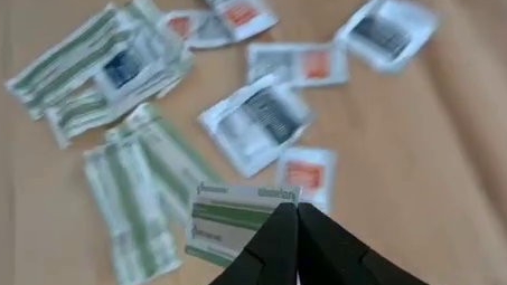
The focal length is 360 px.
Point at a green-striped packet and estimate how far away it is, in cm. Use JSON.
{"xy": [144, 258], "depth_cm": 19.7}
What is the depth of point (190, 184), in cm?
21.0
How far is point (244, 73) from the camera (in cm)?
23.4
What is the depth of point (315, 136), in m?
0.218
